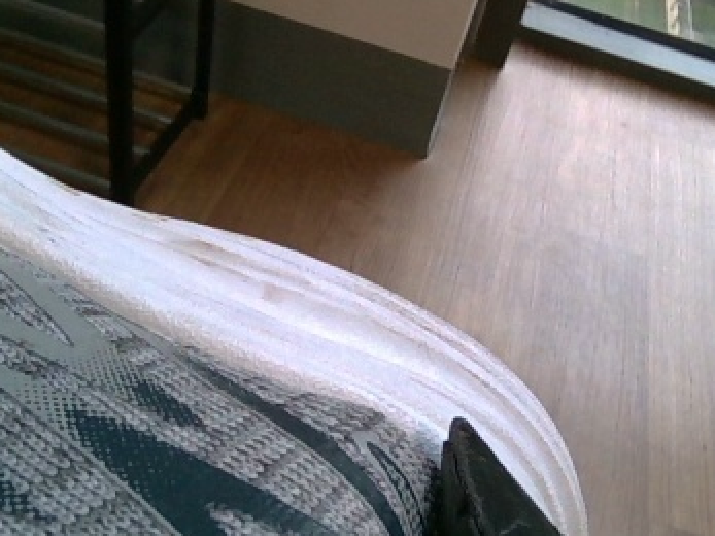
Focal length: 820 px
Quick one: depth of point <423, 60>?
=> Depth: 88.7cm.
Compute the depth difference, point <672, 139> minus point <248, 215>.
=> The gap is 28.0cm.
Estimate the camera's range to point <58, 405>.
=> Its depth is about 7.2cm.
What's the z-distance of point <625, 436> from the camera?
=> The camera is 71.9cm from point <625, 436>.
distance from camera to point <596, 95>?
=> Estimated at 112.2cm.
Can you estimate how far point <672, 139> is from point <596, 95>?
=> Around 11.7cm.
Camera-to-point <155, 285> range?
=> The camera is 12.4cm from point <155, 285>.
